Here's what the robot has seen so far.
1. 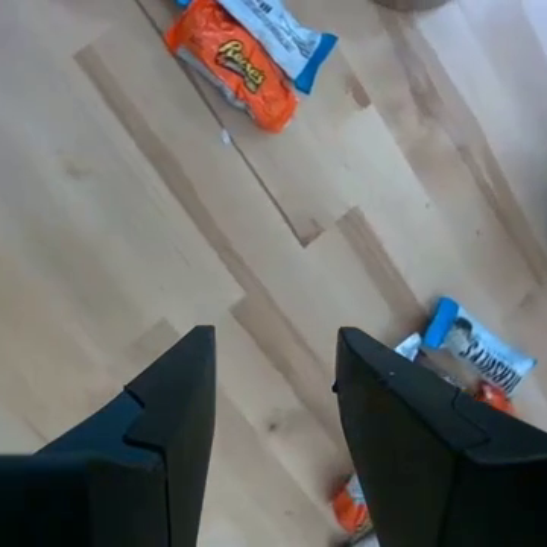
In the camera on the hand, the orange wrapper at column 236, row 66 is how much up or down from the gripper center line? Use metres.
up: 0.065 metres
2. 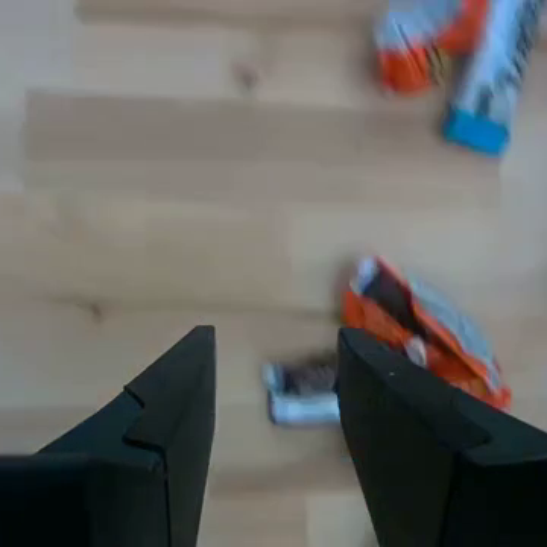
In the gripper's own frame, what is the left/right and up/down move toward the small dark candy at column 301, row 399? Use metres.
right: 0.016 metres, down: 0.072 metres
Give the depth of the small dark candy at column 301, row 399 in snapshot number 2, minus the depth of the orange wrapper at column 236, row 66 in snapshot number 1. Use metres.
-0.039 metres
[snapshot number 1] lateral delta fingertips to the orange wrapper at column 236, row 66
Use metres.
left: 0.013 metres
